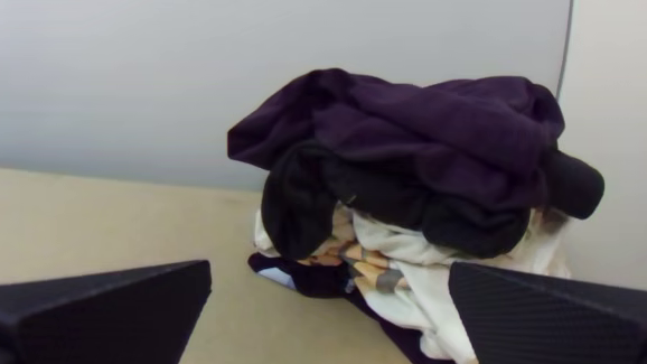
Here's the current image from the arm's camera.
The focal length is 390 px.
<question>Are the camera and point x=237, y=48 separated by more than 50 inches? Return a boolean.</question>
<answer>False</answer>
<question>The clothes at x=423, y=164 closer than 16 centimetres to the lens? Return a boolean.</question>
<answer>False</answer>
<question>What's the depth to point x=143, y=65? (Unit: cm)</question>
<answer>52.7 centimetres</answer>
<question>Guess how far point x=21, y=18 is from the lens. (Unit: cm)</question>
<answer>45.4 centimetres</answer>
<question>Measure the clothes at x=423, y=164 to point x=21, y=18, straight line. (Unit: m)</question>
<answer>0.667 metres</answer>
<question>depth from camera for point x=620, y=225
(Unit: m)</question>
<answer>0.754 metres</answer>
